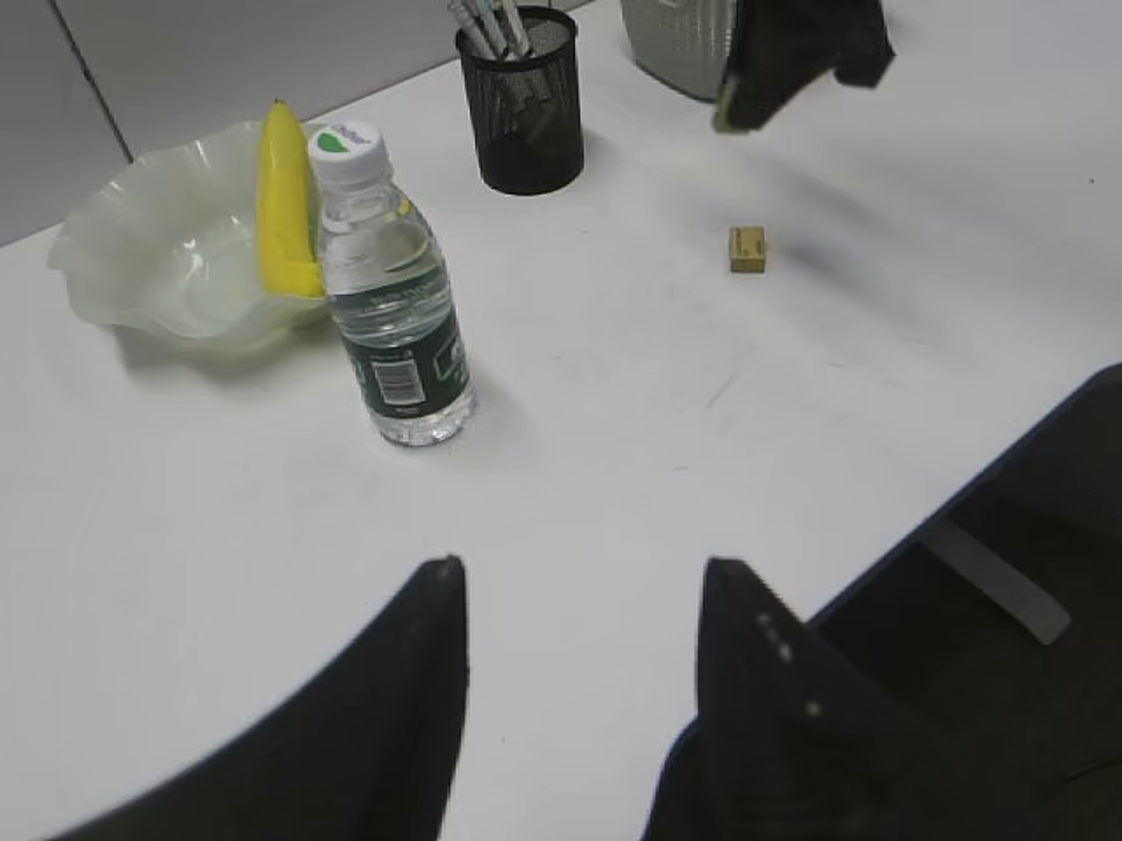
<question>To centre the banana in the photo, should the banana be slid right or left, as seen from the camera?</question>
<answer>Right.</answer>
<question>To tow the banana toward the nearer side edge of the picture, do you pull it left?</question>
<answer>Yes.</answer>
